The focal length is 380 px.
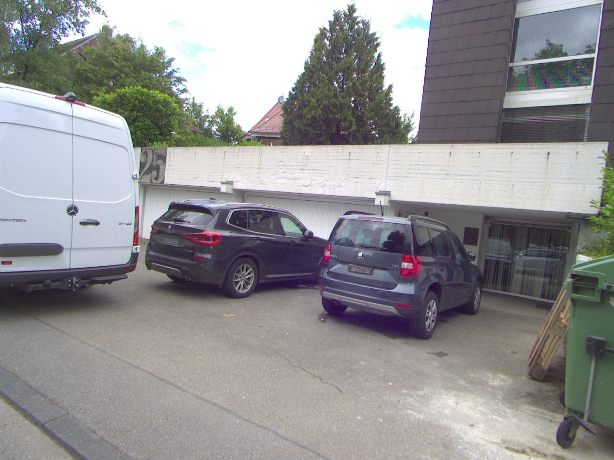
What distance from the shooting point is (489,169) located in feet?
26.1

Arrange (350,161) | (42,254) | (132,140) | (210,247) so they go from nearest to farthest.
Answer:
1. (42,254)
2. (132,140)
3. (210,247)
4. (350,161)

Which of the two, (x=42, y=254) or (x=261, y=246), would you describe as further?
(x=261, y=246)

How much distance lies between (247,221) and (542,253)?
7.93 metres

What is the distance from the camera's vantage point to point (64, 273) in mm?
4843

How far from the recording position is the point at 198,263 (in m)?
6.17

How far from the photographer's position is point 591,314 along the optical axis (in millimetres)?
2567

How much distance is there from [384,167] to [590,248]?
15.1 ft

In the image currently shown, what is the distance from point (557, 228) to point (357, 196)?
5.27 metres

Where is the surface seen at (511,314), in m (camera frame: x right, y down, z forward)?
(4.28, 1.69, 7.63)

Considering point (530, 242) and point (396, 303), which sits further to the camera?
point (530, 242)

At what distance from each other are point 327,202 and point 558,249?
6.29 m

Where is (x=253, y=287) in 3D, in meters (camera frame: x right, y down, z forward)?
(-0.95, 1.00, 6.94)

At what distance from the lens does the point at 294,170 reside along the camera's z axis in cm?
1090

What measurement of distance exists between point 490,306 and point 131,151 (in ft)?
25.2

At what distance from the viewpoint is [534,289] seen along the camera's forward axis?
986 cm

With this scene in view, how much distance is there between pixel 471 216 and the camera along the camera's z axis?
10231 millimetres

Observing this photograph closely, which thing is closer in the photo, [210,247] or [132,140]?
[132,140]

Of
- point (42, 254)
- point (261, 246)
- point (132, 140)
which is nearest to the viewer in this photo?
point (42, 254)

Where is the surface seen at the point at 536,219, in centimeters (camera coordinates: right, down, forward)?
(601, -27, 956)

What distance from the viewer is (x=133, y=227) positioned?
5587mm

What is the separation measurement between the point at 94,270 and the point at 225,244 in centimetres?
191

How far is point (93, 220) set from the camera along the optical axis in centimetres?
511
